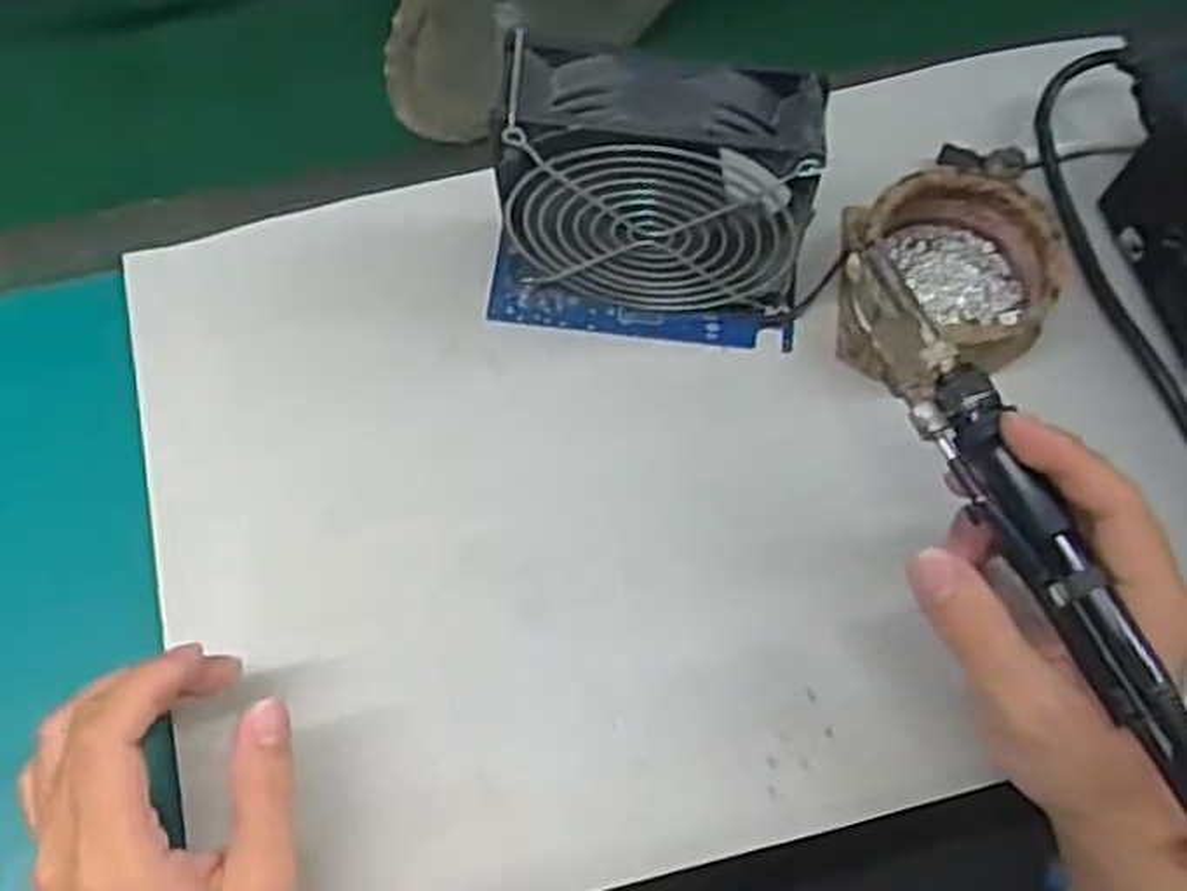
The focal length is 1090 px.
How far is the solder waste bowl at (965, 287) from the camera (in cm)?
46.5
